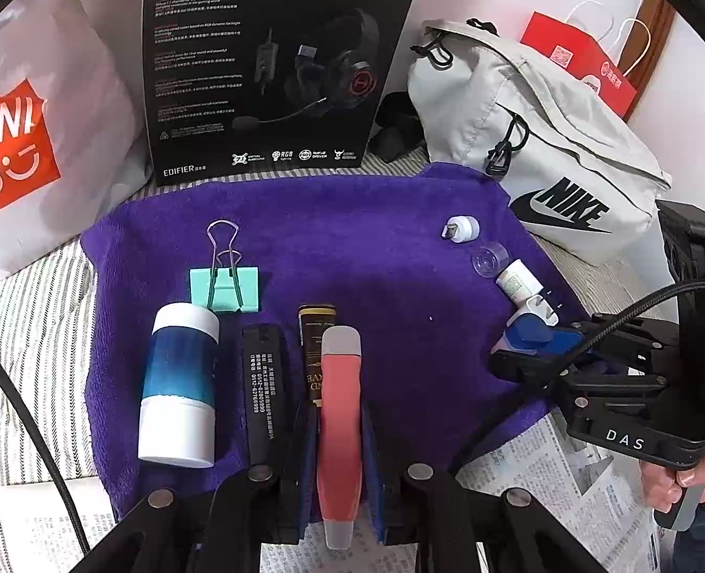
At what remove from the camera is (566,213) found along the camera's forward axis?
0.293 meters

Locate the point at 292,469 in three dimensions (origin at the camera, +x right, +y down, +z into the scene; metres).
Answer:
(-0.016, 0.048, 0.075)

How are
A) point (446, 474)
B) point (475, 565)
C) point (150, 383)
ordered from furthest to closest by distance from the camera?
point (150, 383) > point (446, 474) > point (475, 565)

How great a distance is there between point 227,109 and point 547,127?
301mm

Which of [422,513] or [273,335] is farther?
[273,335]

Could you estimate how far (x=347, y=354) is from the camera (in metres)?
0.126

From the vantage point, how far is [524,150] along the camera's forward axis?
25.9cm

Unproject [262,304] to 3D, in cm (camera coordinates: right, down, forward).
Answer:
(-5.4, 1.1, 19.0)

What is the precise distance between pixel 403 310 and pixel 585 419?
133mm

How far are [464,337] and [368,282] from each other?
77 mm

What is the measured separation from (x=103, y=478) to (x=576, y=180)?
0.425 metres

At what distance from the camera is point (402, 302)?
0.712ft

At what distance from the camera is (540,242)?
0.337 metres

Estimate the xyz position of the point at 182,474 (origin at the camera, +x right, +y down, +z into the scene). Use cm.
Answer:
(-7.8, 8.3, 11.4)

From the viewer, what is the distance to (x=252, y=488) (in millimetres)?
65

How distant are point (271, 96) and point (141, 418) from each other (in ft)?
0.821

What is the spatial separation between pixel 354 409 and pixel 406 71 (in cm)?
39.4

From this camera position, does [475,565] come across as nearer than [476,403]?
Yes

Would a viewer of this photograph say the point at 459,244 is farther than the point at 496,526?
Yes

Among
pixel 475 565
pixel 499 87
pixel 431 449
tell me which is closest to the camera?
pixel 475 565

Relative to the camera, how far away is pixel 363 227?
25.6cm

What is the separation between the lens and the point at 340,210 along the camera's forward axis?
0.249m

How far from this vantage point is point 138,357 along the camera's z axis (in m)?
0.137
